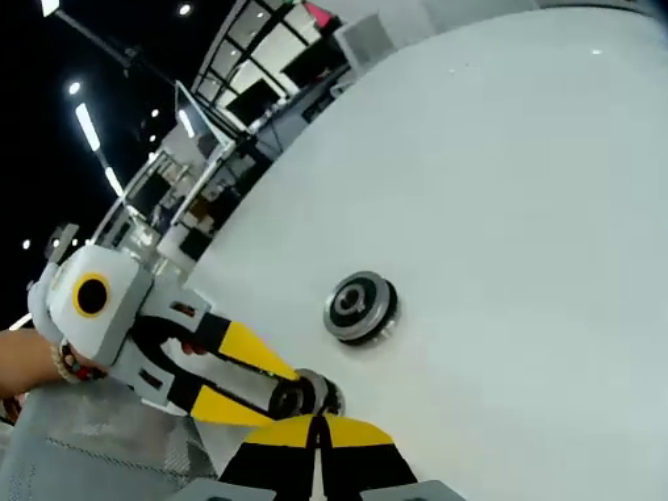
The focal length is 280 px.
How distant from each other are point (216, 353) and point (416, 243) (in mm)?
142

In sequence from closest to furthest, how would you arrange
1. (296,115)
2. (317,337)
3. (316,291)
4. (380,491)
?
(380,491) < (317,337) < (316,291) < (296,115)

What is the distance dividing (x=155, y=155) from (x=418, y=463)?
18.129 ft

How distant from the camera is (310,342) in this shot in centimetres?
18.0

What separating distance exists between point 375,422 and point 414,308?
0.065 metres

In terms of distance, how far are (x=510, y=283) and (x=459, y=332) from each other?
1.40 inches

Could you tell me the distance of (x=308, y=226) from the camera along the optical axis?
0.299m

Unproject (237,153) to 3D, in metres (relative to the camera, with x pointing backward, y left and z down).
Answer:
(-0.770, 0.287, -0.301)

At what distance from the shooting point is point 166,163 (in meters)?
4.118

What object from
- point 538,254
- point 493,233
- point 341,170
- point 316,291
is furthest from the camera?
point 341,170

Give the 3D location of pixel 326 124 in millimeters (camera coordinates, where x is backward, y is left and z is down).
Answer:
(-607, 14, -299)

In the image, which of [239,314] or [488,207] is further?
[239,314]

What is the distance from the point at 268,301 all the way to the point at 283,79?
3.998 meters

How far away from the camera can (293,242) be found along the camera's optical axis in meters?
0.298

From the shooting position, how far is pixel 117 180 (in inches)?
145.88

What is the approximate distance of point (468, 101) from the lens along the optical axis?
25.8cm

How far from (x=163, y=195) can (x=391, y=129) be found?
11.596 feet

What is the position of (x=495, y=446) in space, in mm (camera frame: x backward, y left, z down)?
(-73, -64, 72)

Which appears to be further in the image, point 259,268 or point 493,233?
point 259,268

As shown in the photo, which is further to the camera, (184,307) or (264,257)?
(264,257)

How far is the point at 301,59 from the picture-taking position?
8.684ft

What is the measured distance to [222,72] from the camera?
11.361 ft

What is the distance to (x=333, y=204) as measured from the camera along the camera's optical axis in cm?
29.4
